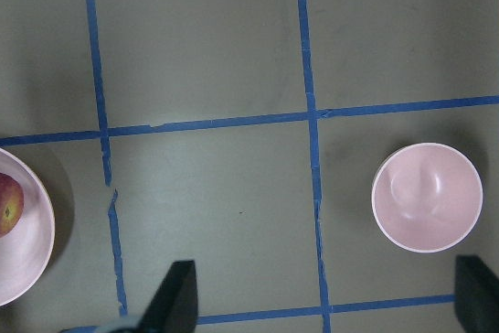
### Relative to the small pink bowl @ column 427, row 198, tell me if the apple is right or left in the image.
left

### Will moving the gripper forward by 70 cm undershoot the apple at the fingertips? Answer yes or no.
no

